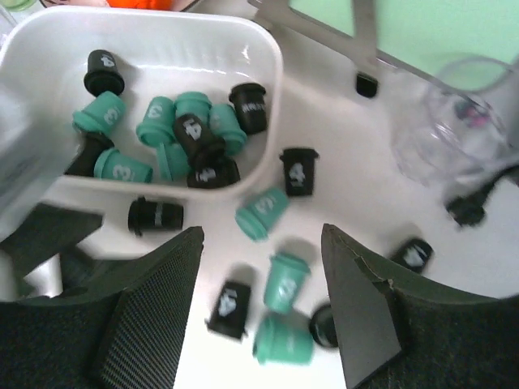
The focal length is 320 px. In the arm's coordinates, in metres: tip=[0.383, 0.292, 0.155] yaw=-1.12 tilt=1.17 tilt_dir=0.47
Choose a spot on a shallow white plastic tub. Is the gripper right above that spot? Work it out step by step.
Shallow white plastic tub: at (170, 53)
Going straight down, the gripper lands at: (263, 262)
Error right in the image ≈ -0.093 m
Error up in the image ≈ 0.209 m
Image right, in the arm's axes = (cos(yaw), sin(yaw)) = (cos(-1.12), sin(-1.12)) = (0.436, -0.900)
Image up, in the arm's axes = (-sin(yaw), cos(yaw)) = (0.900, 0.436)
Move = error right × image right + error up × image up = -0.093 × (0.436, -0.900) + 0.209 × (0.900, 0.436) = (0.148, 0.175) m
New position = tip + move = (0.383, 0.292) + (0.148, 0.175) = (0.531, 0.467) m
Distance to move = √(0.148² + 0.175²) = 0.229 m
Lined up (within 0.02 m)? 0.229 ≥ 0.02, so no
